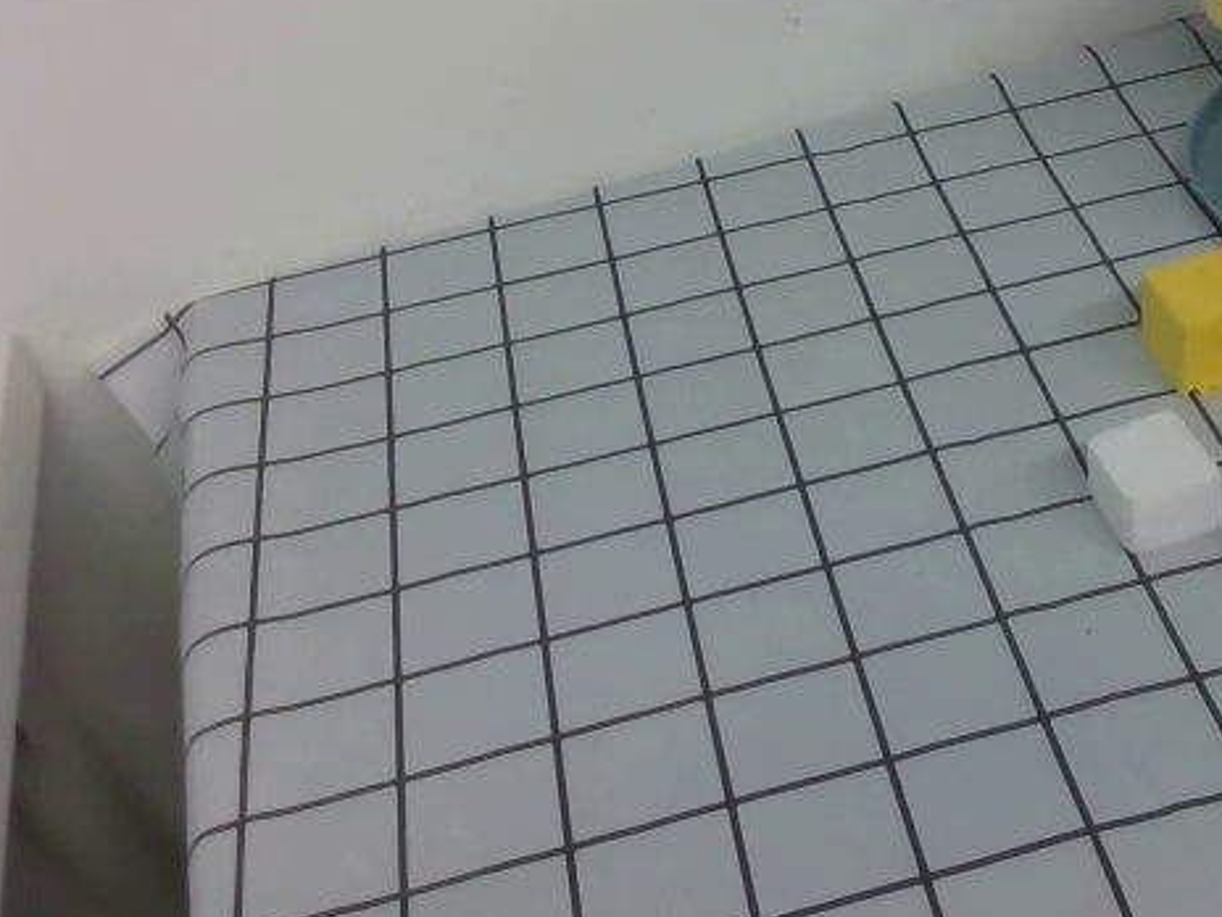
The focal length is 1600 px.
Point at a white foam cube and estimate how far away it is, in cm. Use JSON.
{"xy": [1154, 483], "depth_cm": 50.5}
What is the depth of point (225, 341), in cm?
67.2
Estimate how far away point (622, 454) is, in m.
0.59
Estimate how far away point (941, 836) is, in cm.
45.2
